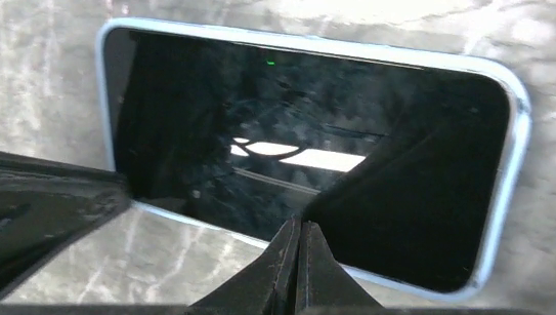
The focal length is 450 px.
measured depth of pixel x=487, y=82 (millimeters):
114
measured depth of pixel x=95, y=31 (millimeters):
190
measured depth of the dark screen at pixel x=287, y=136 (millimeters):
149
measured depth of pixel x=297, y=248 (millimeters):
114
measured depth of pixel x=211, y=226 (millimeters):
177
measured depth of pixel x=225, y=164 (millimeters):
164
